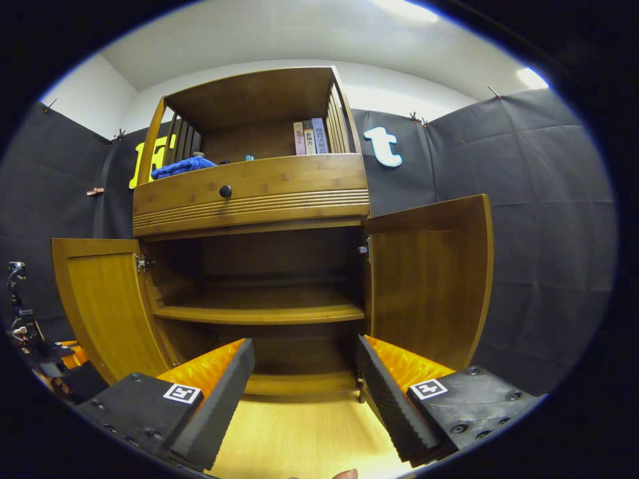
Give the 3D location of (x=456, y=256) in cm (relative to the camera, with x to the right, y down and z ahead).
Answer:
(14.1, 1.8, 18.4)

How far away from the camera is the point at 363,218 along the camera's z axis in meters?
0.425

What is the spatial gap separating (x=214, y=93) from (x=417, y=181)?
42.08 inches

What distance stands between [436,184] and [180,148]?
1.296 m

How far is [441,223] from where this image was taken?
0.204 meters

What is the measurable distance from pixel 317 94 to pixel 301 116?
169 millimetres

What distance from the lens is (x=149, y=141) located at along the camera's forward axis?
40.1 cm

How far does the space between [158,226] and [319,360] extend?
0.663 metres

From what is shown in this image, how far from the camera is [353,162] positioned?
412 mm

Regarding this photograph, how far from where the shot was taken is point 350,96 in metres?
1.041

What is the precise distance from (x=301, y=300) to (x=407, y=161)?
1.004 m

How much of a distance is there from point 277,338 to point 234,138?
977mm

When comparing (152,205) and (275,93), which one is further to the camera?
(275,93)

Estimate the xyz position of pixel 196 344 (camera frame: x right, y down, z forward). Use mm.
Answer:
(-423, 422, 566)

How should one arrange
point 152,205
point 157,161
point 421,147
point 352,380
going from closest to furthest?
1. point 152,205
2. point 352,380
3. point 157,161
4. point 421,147

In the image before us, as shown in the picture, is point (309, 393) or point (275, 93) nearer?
point (309, 393)

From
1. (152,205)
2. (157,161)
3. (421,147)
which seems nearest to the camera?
(152,205)

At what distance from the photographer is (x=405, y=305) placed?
28.5cm

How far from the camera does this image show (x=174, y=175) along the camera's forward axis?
38.4 cm

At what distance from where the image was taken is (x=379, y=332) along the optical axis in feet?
1.217

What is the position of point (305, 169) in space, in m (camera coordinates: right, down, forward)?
(-0.027, -0.161, 0.406)

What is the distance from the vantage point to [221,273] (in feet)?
2.534

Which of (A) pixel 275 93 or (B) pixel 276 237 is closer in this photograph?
(A) pixel 275 93
